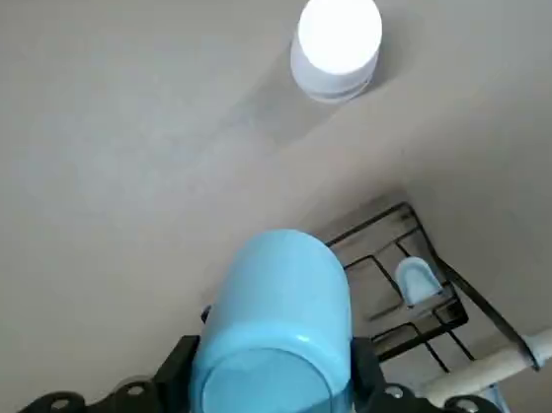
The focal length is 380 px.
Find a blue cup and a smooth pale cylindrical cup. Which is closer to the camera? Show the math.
Blue cup: pixel (271, 378), depth ≈ 11.6 cm
Smooth pale cylindrical cup: pixel (337, 41), depth ≈ 25.6 cm
Compare the depths: 11.6 < 25.6
Closer to the camera: blue cup
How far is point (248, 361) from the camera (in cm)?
11.6
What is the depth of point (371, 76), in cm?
32.6
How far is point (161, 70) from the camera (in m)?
0.34
